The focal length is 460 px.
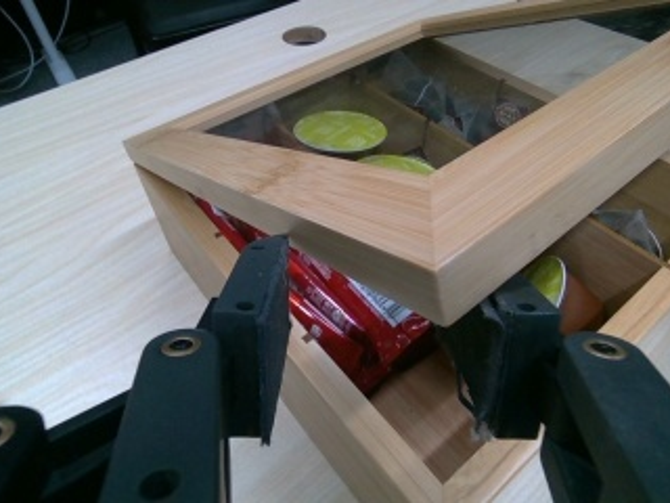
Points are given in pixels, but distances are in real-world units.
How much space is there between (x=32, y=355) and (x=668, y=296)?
318 millimetres

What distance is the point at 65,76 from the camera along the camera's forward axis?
1705mm

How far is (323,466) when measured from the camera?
214 mm

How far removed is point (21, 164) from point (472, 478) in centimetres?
40.7

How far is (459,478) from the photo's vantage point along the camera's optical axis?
141 millimetres

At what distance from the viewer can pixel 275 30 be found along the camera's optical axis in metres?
0.525

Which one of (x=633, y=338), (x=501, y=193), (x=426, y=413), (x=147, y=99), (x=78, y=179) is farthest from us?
(x=147, y=99)

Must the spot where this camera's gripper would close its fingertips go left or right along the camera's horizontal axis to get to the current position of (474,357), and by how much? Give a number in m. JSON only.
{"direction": "right", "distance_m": 0.017}

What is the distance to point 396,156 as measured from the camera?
0.259 m

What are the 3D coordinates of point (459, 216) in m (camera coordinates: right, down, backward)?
(0.023, -0.006, -0.085)

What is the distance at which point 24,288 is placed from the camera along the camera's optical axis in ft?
0.942

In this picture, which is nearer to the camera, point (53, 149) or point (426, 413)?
point (426, 413)

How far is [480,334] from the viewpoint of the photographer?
8.1cm

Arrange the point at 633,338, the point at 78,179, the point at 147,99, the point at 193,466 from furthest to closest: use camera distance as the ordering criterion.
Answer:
the point at 147,99 → the point at 78,179 → the point at 633,338 → the point at 193,466

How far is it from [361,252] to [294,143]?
0.579ft

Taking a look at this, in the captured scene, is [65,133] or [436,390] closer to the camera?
[436,390]

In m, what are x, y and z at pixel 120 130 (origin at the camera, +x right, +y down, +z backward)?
(-0.190, -0.107, -0.399)

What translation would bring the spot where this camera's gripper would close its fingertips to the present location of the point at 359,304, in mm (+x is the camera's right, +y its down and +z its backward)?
(2, 15, -82)

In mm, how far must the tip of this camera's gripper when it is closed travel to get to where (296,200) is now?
27

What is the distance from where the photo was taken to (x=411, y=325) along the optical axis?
19.3cm

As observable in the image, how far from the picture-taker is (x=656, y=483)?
1.87 inches

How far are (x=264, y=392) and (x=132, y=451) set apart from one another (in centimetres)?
2.8

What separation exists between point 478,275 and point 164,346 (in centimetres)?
5.4

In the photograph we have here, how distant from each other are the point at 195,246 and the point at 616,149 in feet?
0.582

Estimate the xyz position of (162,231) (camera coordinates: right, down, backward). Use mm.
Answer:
(-121, -14, -316)

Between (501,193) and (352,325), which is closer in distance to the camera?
(501,193)

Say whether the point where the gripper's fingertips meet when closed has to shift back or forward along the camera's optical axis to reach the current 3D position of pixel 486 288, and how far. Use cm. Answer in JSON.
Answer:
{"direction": "back", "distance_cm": 3.0}
